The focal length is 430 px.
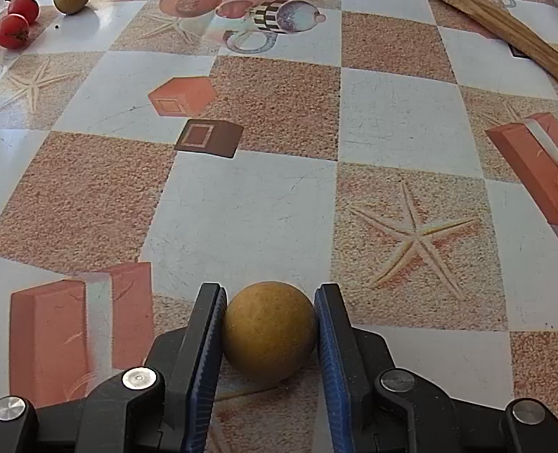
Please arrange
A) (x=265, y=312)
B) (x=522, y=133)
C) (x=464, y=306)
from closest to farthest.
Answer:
(x=265, y=312) → (x=464, y=306) → (x=522, y=133)

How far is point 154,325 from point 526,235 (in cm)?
13.7

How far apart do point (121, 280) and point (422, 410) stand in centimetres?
10.1

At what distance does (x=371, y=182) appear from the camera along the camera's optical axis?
0.530ft

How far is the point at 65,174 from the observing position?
6.30 inches

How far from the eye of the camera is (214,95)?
0.190 m

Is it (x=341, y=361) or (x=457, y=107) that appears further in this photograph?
(x=457, y=107)

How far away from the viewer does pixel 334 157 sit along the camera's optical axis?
168 mm

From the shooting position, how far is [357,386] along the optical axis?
0.261 feet

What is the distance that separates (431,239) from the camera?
0.147 meters

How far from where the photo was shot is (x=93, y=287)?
0.132m

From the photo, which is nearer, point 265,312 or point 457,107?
point 265,312

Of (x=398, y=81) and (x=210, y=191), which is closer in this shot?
(x=210, y=191)

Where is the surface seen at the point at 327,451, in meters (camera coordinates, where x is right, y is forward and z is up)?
(0.013, 0.107, -0.061)

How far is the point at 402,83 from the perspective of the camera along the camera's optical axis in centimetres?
19.9

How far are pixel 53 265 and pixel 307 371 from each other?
0.092 m

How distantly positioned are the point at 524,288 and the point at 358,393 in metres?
0.092

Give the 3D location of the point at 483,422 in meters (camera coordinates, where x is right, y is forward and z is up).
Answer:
(0.040, 0.073, -0.040)

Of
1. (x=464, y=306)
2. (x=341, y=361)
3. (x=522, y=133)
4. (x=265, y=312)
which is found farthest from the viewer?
(x=522, y=133)

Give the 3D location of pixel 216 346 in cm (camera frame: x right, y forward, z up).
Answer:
(-1.5, 10.3, -3.0)

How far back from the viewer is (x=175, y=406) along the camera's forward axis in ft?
0.253

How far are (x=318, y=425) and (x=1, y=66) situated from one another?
0.252m

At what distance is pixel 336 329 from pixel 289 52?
6.32 inches
